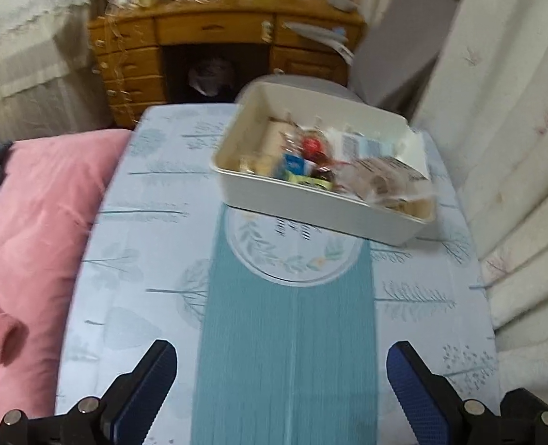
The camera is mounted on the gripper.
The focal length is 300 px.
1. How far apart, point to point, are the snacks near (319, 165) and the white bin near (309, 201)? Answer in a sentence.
The vector from the snacks near (319, 165) to the white bin near (309, 201) has a length of 10.6 centimeters.
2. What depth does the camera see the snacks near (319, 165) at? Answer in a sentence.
The range from the camera to the snacks near (319, 165) is 47.5 centimeters.
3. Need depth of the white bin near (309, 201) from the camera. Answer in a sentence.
The white bin near (309, 201) lies at roughly 39.6 centimeters from the camera.
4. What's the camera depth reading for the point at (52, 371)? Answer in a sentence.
Measured from the camera, the point at (52, 371) is 41.9 centimeters away.
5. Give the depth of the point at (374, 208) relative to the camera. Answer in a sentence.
The range from the camera to the point at (374, 208) is 37.2 centimeters.
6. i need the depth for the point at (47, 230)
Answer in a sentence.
The range from the camera to the point at (47, 230) is 55.6 centimeters.
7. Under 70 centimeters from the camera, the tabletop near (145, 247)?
Yes
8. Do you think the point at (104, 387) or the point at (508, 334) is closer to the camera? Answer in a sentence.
Of the point at (104, 387) and the point at (508, 334), the camera is closer to the point at (104, 387).
